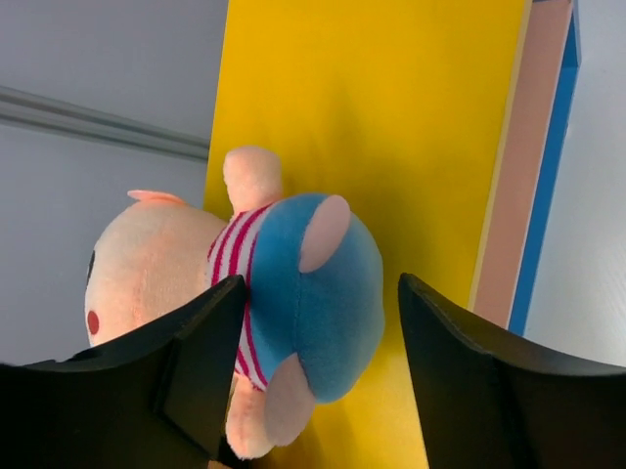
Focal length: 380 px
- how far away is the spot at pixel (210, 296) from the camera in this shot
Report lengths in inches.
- 4.6 in.
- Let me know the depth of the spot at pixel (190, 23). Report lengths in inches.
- 16.6 in.
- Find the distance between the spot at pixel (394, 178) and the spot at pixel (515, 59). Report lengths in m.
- 0.074 m.
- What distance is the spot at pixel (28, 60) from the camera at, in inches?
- 15.6 in.
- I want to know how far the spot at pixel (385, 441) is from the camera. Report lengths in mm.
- 196 mm.
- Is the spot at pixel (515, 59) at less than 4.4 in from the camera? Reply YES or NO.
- NO.
